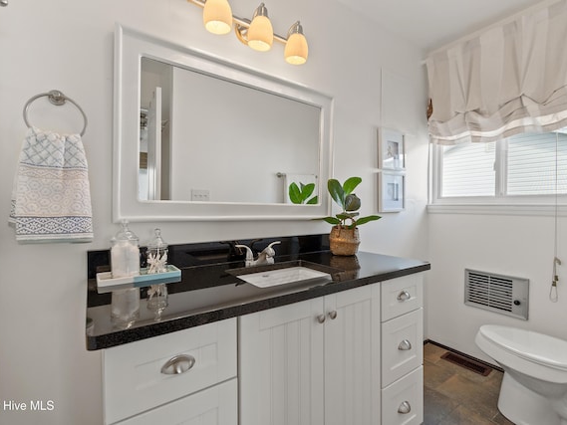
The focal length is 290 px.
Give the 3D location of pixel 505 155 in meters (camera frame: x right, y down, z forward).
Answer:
(1.57, -0.40, 2.04)

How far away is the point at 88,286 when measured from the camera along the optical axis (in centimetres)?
99

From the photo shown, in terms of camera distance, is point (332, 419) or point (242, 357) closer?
point (242, 357)

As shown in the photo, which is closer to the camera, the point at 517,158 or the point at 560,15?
the point at 560,15

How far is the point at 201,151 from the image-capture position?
1.31m

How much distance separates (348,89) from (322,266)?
119 cm

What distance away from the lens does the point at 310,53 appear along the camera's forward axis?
1.68 m

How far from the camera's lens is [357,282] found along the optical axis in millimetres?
1093

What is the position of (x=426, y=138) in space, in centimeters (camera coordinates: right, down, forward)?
(118, -61, 238)

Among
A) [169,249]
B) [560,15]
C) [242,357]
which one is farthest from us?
[560,15]

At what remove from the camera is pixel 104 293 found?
0.88 meters

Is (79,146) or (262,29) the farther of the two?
(262,29)

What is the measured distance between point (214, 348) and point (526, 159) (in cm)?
227

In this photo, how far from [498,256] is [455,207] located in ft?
1.45

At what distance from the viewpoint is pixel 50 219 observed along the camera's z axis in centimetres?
89

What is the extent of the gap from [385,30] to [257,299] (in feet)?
7.02

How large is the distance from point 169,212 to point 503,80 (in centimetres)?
221

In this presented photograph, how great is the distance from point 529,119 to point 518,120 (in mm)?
54

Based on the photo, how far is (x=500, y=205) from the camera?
2.04 meters

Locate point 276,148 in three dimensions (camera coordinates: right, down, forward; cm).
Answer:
(-4, -34, 156)

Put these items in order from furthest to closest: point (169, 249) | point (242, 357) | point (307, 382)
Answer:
1. point (169, 249)
2. point (307, 382)
3. point (242, 357)

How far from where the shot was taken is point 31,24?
0.96 m

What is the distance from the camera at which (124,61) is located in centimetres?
109
